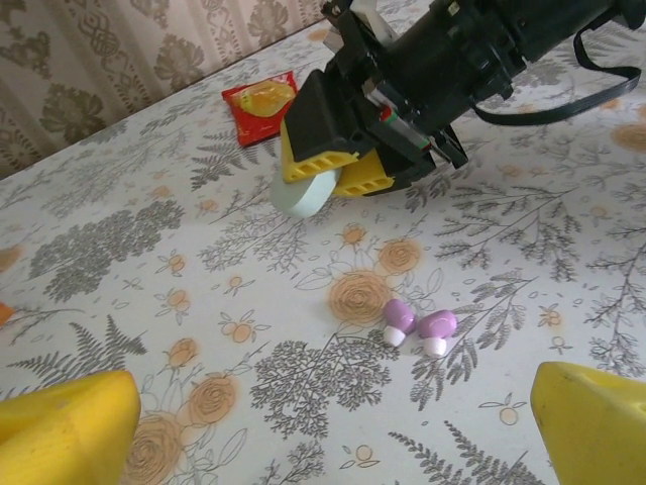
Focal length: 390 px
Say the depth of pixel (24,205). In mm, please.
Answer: 386
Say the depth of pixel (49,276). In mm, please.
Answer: 312
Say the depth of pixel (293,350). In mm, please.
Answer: 235
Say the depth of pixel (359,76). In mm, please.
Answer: 210
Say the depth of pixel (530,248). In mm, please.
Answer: 255
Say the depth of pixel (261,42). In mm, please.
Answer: 556
